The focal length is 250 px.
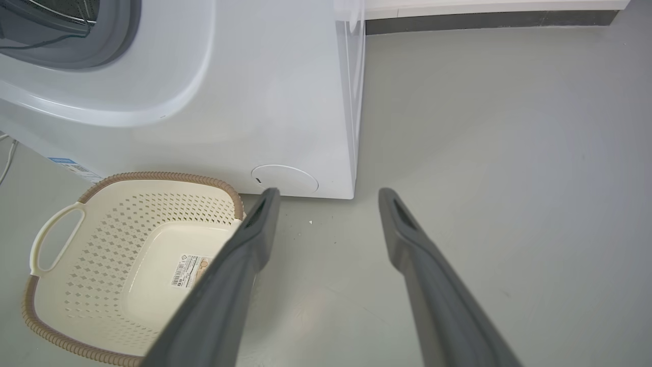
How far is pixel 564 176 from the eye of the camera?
0.447 m

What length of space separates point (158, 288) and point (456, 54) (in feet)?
2.869

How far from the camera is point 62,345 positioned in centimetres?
26.7

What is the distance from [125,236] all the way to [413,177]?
563 mm

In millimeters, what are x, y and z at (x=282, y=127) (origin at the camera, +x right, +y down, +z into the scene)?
(-49, -63, 300)

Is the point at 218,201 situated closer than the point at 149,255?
Yes

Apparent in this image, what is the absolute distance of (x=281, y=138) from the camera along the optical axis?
320 mm

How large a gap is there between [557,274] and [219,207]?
55.6cm

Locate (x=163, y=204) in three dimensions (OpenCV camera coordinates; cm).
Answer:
(-30.1, 4.6, 46.2)

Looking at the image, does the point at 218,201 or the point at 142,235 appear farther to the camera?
the point at 142,235

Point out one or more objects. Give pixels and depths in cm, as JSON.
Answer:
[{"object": "basket", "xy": [168, 176], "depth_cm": 38.8}, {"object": "washing machine", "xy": [286, 102], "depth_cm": 26.6}, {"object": "dark skirting strip", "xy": [484, 21], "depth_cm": 68.4}, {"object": "round service cover", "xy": [284, 178], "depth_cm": 41.0}]

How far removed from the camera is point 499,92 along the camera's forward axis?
0.571m

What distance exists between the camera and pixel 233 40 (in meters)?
0.210

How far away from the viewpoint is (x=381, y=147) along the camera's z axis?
21.41 inches

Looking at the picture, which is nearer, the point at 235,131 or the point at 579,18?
the point at 235,131

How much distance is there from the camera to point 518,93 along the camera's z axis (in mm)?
563

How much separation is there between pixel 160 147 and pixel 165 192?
93mm

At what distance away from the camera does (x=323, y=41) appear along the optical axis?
202 millimetres
